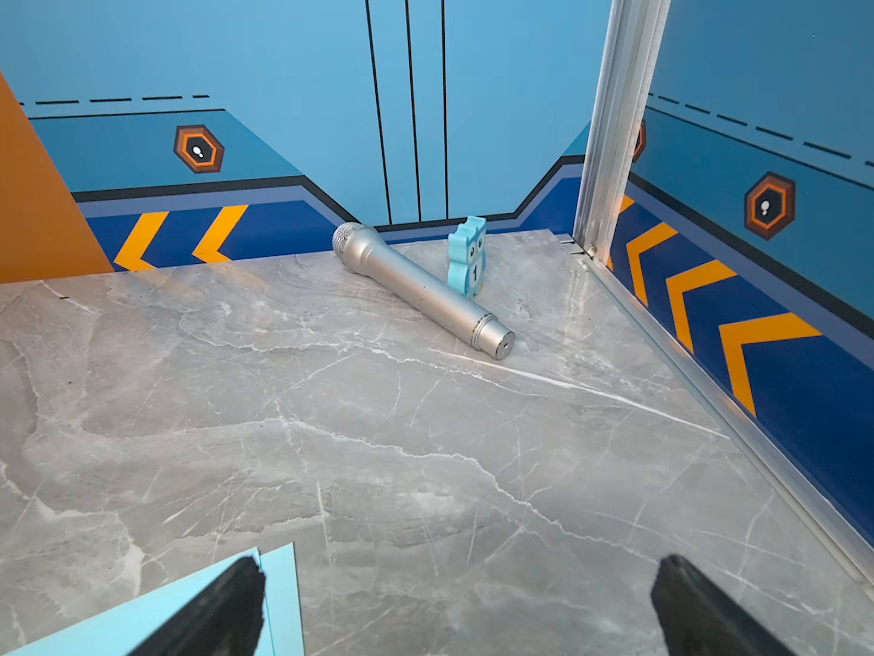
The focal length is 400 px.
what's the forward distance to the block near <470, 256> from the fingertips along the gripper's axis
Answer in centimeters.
30.5 centimetres
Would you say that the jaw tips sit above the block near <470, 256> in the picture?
No
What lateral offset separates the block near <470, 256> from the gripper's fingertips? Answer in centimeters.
Right by 0.7 centimetres
